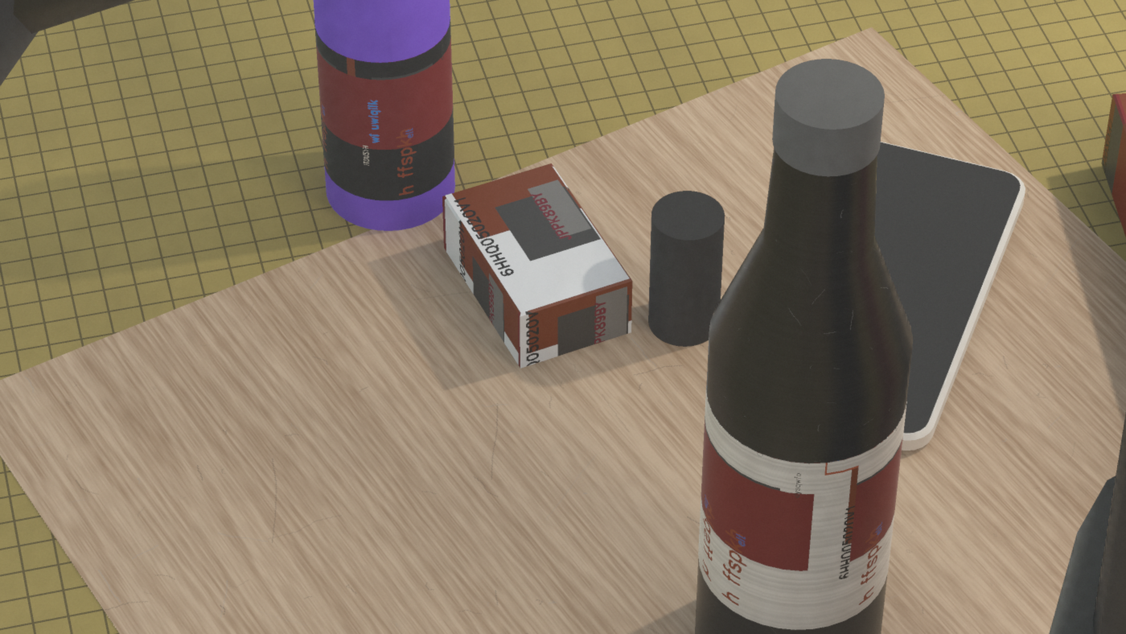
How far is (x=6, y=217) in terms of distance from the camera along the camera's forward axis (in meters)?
1.178

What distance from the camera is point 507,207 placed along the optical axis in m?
1.142

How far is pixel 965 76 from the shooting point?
1.237 meters

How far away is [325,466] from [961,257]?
0.805ft

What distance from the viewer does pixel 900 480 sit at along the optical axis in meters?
1.083

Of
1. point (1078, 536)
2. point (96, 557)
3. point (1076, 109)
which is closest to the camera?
point (1078, 536)

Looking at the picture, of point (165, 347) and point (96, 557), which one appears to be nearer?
point (96, 557)

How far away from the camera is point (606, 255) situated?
3.688 ft

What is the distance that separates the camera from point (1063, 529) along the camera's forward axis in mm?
1068

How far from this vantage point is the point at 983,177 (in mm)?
1182

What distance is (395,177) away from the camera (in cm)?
115.5

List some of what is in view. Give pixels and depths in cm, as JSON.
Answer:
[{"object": "bottle", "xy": [807, 383], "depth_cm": 91.2}, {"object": "box", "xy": [537, 265], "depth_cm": 112.0}]

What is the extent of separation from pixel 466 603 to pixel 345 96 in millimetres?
199

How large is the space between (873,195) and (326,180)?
0.339 metres

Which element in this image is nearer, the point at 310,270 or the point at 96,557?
the point at 96,557

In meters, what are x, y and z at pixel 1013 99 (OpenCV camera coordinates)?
(0.174, -0.084, 1.228)

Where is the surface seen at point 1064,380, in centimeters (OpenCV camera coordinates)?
(17.6, 2.2, 111.8)

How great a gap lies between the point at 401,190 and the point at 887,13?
0.228m
